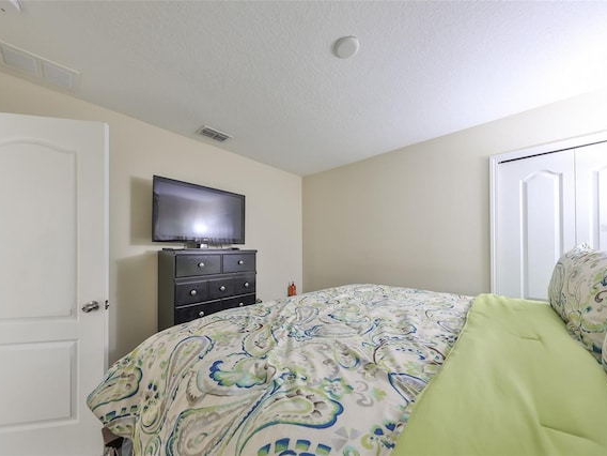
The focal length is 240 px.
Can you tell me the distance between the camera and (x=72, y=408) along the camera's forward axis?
1.39 meters

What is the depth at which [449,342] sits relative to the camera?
33.6 inches

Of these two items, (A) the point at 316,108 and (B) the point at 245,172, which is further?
(B) the point at 245,172

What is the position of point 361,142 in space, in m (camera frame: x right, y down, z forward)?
(0.63, -0.94, 2.70)

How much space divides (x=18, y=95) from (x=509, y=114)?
12.6 feet

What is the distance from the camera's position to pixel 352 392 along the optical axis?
0.54 meters

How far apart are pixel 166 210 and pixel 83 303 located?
39.7 inches

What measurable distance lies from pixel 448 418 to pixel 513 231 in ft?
7.78

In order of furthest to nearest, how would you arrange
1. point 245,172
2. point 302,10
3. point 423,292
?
1. point 245,172
2. point 423,292
3. point 302,10

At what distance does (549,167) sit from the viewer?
6.69 feet

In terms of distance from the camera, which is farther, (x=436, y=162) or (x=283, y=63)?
(x=436, y=162)

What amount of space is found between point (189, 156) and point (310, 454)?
9.07ft

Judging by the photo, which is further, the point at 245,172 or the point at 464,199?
the point at 245,172

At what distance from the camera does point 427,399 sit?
48 centimetres

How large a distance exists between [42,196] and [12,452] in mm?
1408

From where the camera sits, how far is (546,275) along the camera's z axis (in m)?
2.04

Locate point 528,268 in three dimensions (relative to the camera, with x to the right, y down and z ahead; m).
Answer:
(1.90, 0.34, 2.12)

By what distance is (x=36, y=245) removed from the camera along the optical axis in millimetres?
1376

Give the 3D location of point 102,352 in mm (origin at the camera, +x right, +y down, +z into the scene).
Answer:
(-1217, 749, 1430)

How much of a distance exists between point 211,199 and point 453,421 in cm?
259

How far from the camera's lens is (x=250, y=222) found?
319 cm

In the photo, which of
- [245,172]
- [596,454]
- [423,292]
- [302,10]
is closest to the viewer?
[596,454]

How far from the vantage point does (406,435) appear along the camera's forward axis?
0.40 meters
